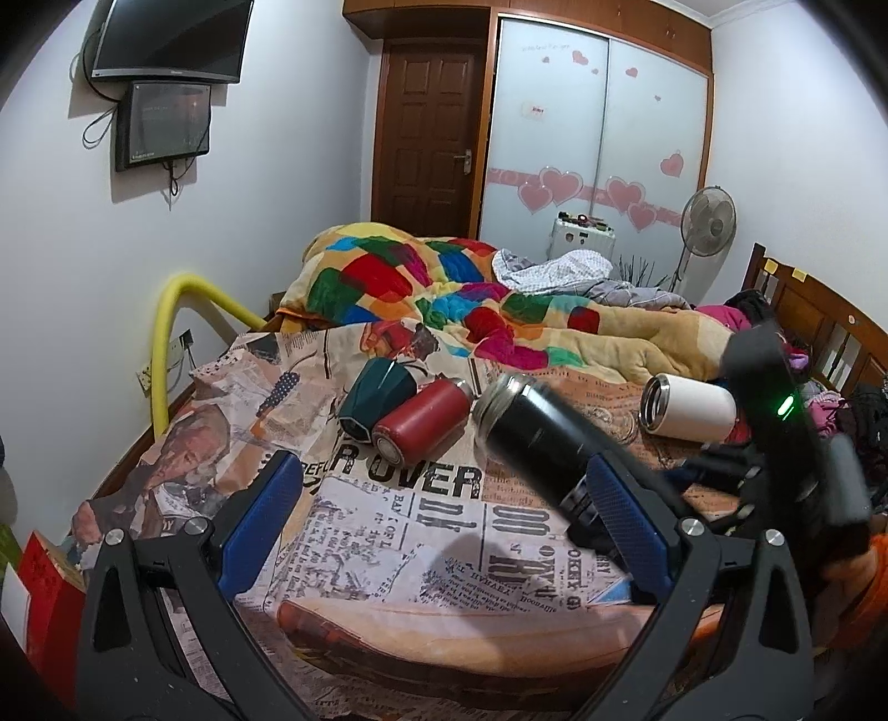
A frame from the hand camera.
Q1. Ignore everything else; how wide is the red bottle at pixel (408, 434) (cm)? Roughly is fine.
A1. 6

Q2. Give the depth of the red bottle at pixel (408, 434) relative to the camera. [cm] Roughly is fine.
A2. 34

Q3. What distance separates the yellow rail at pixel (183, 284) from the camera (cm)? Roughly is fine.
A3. 98

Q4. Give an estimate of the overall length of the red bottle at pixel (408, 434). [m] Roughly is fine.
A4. 0.13

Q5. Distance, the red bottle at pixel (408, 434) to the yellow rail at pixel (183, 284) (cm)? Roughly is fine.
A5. 119

